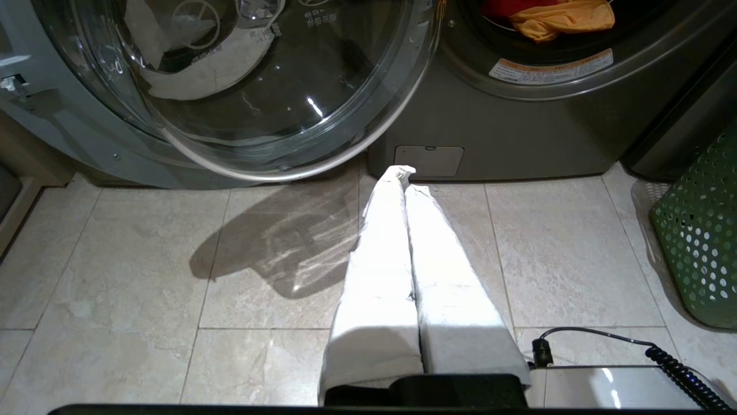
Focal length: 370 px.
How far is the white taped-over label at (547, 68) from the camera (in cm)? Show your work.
Actual size ≈ 25.3 cm
Endpoints: (489, 74), (613, 63)
Size in the image = √((613 − 489)² + (74 − 63)²) = 124 px
Depth = focal length × actual size / size in the image = 370 × 25.3 / 124 = 75.5 cm
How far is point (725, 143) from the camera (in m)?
0.734
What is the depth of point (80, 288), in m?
0.899
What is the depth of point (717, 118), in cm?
84.5
